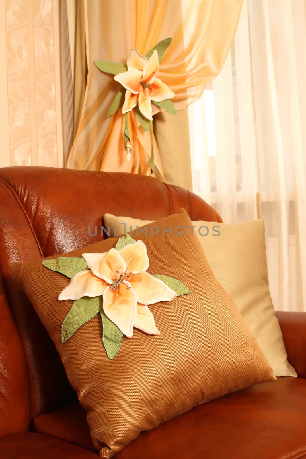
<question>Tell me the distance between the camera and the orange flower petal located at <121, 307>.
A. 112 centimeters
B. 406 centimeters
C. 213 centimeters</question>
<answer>A.</answer>
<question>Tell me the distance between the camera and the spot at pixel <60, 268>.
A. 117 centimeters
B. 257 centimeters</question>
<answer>A.</answer>
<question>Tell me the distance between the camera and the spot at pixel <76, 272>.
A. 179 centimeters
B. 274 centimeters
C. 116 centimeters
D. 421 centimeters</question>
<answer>C.</answer>
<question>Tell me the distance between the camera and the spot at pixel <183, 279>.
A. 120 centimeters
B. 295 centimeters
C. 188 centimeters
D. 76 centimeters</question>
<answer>A.</answer>
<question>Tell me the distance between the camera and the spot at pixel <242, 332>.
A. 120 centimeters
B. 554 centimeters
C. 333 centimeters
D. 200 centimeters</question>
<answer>A.</answer>
